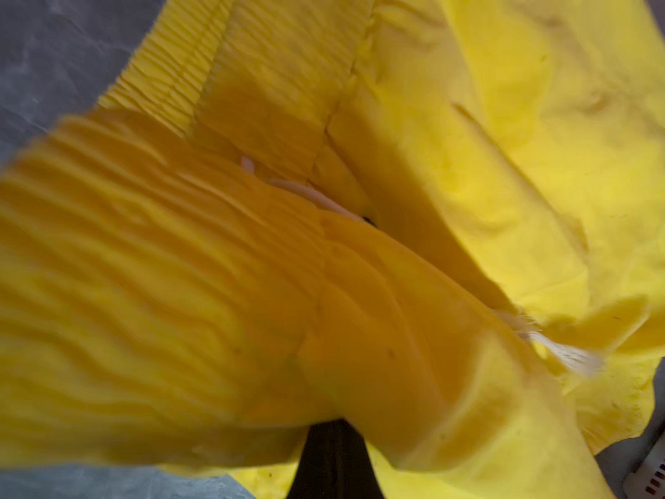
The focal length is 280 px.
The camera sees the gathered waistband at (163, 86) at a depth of 4.1 inches.
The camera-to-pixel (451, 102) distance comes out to 4.6 inches.
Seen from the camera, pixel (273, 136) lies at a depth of 4.3 inches.
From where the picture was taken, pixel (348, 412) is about 3.2 inches away.
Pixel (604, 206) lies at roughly 7.9 inches from the camera.
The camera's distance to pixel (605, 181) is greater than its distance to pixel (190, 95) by 3.1 inches.
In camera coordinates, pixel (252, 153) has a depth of 4.3 inches.
